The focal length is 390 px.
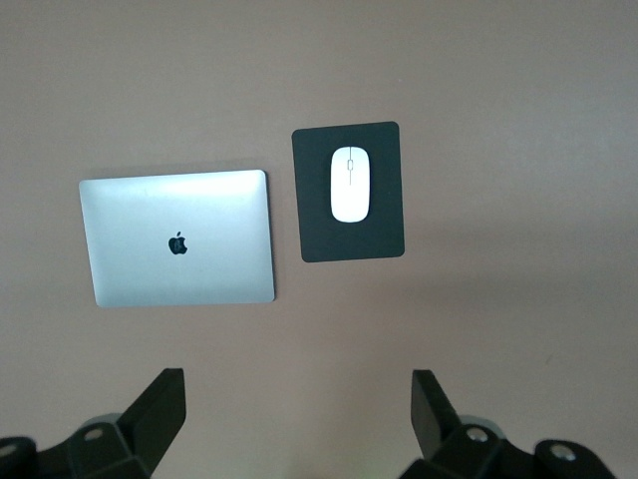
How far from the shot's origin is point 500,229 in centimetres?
60.2

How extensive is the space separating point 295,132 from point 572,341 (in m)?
0.56

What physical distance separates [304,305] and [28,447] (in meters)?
0.54

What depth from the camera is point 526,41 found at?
558 millimetres

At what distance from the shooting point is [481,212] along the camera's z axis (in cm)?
59.9

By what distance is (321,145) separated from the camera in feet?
1.95

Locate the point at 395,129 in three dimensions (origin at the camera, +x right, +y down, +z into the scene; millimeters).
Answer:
(111, -174, 586)

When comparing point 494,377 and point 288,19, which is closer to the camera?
point 288,19

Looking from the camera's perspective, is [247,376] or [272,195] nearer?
[272,195]

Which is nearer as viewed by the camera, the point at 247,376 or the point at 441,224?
the point at 441,224

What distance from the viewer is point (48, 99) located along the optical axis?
1.974 ft

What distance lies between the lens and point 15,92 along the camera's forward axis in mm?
602

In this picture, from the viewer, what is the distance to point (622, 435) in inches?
25.38

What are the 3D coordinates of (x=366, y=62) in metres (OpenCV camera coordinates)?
(0.066, -0.270, 0.573)

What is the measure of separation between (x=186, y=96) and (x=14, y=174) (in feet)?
1.03

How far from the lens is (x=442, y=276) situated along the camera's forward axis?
617mm

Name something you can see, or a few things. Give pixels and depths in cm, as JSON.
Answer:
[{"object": "laptop", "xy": [179, 238], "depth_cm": 61.7}, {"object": "mouse", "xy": [350, 184], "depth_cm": 58.0}]

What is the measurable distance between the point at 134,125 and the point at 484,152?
545 millimetres
